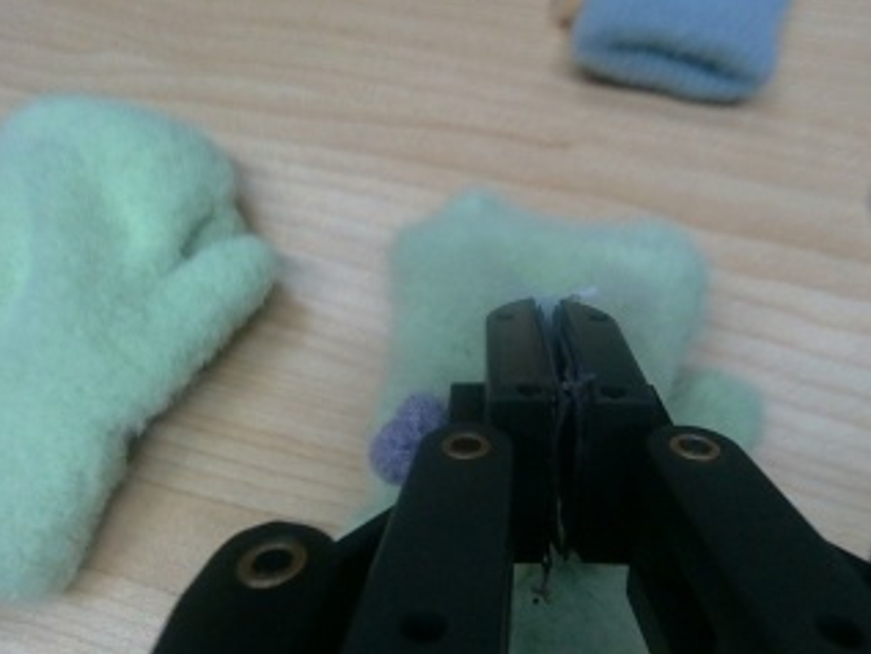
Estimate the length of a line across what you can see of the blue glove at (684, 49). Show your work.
Actual size ~ 5.5 cm
Edges: (575, 49), (776, 49)
Size in the image = 776 - 575 = 201 px
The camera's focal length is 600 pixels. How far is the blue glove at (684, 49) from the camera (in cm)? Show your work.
Distance from the camera = focal length * actual size / size in the image = 600 * 5.5 / 201 = 16.4 cm
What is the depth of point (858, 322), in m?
0.147
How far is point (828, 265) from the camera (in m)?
0.154
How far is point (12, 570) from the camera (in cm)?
11.3
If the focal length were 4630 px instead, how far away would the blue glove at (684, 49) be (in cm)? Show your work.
Distance from the camera = focal length * actual size / size in the image = 4630 * 5.5 / 201 = 126.7 cm
